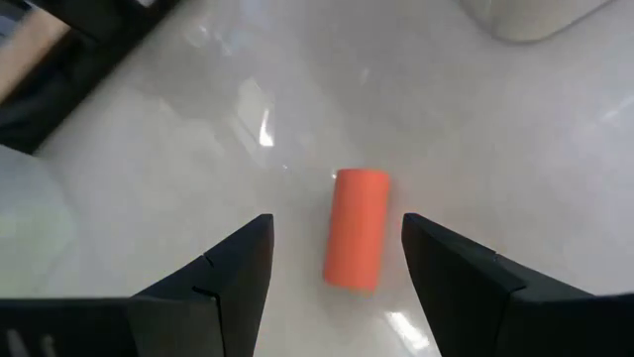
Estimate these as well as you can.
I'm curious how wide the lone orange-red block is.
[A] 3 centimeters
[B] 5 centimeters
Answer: [A] 3 centimeters
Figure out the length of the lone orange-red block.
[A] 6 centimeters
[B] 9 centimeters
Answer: [A] 6 centimeters
